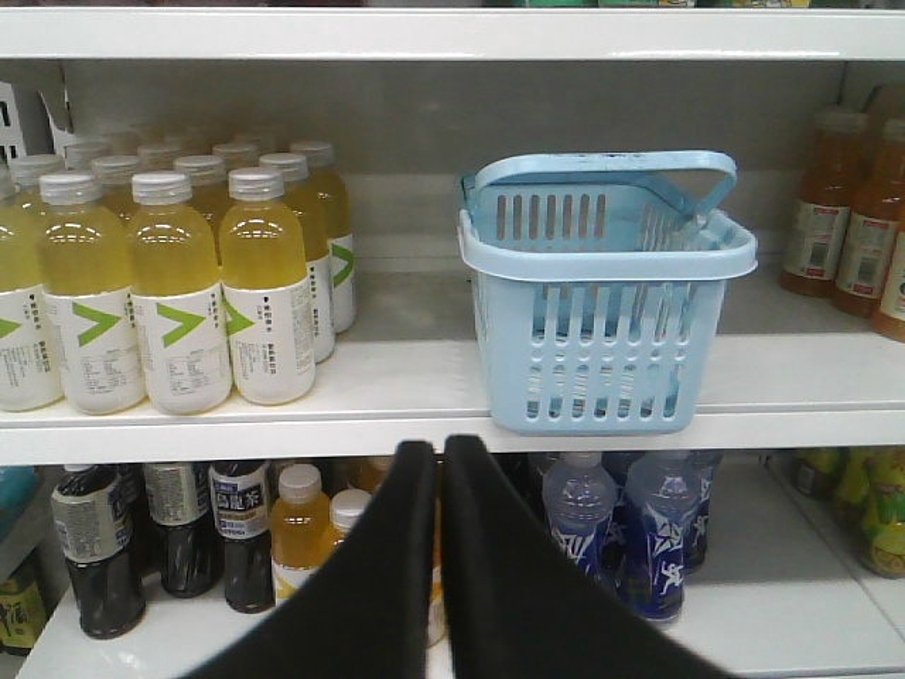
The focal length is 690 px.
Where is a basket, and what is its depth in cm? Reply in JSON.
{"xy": [601, 262], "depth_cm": 43.8}
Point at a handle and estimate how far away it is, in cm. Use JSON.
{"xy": [504, 170], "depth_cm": 44.6}
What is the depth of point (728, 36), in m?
0.443
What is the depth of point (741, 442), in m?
0.564
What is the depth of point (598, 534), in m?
0.688
